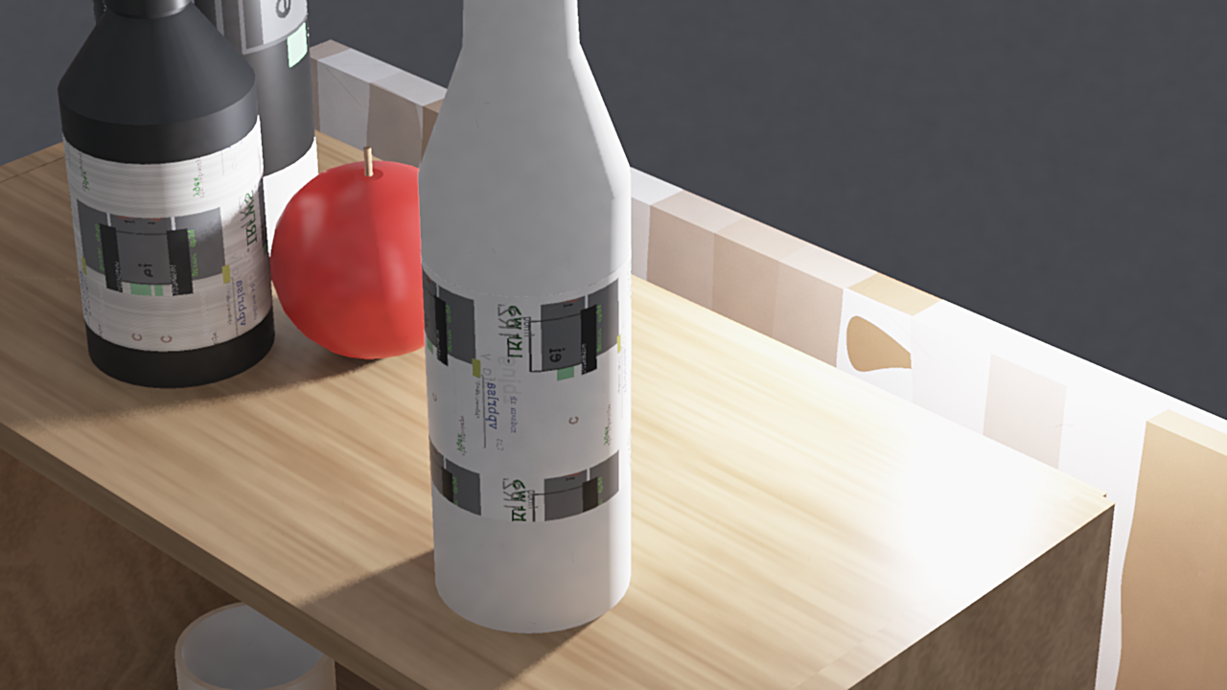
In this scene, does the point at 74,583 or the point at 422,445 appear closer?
the point at 422,445

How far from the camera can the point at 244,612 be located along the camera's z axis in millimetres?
1193

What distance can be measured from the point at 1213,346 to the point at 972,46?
90.8 centimetres

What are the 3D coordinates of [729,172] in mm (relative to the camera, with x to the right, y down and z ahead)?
(159, -236, 3664)

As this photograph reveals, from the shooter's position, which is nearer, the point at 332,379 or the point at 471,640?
the point at 471,640

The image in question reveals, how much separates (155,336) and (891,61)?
3141 millimetres

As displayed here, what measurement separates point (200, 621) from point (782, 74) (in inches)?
111.75

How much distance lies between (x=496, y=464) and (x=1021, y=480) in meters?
0.194

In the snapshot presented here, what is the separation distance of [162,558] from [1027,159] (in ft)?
8.640

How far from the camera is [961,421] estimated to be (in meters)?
1.055

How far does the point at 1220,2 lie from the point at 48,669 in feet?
10.781

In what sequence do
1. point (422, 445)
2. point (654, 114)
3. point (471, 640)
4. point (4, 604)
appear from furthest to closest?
point (654, 114) > point (4, 604) > point (422, 445) > point (471, 640)

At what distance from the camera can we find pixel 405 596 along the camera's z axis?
2.685 ft

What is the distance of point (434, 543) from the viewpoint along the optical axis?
0.814 metres

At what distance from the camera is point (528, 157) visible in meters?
0.729

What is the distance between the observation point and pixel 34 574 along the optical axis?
3.762 ft

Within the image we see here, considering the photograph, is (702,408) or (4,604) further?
(4,604)

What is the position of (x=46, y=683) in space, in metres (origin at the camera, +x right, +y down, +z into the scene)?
(-0.248, 0.148, 1.175)

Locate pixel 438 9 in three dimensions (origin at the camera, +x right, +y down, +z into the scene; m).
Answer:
(-0.270, -0.518, 4.150)

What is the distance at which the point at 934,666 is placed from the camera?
81.1cm

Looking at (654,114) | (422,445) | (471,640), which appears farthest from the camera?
(654,114)

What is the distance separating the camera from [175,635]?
4.017ft

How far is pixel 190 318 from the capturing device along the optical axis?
912 millimetres
